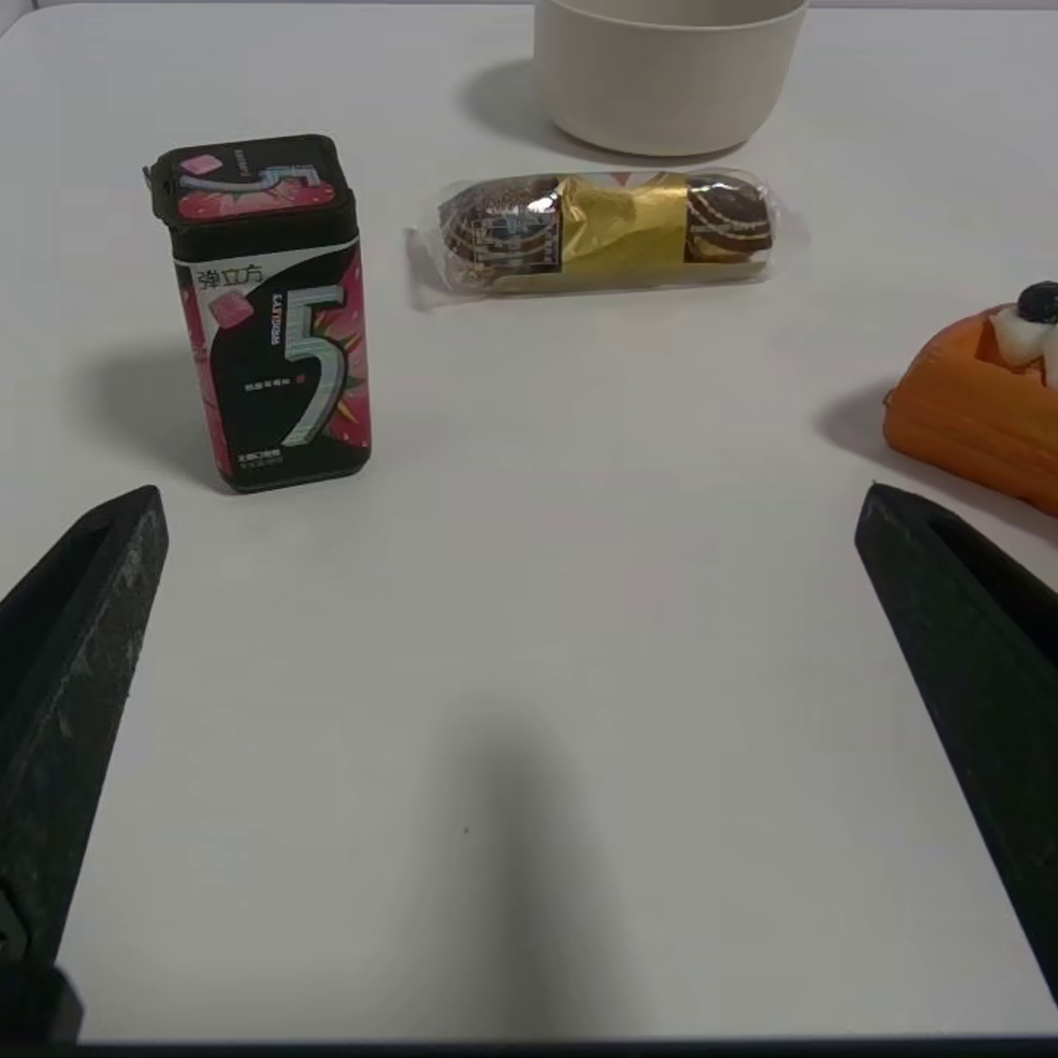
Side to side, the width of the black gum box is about 4.0 centimetres.
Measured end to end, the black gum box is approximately 8.4 centimetres.
